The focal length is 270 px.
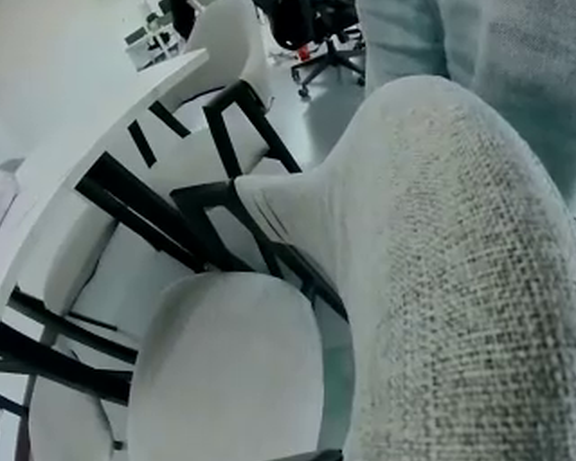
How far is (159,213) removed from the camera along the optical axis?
1.944 ft

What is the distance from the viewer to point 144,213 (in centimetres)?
58.2

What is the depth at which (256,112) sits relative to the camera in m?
0.67

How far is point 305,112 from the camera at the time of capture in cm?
165.4

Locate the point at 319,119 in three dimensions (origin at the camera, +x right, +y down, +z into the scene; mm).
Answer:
(149, -621, 1556)

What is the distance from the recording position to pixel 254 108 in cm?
66.1

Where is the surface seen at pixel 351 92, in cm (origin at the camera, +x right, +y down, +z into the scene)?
(33.4, -84.6, 162.6)

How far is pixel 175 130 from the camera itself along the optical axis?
3.254ft

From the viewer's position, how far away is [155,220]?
601 mm

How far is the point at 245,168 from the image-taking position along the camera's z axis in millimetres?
732

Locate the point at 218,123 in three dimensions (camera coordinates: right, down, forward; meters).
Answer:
(-0.150, -0.225, 0.607)

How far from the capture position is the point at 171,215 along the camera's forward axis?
60.4cm
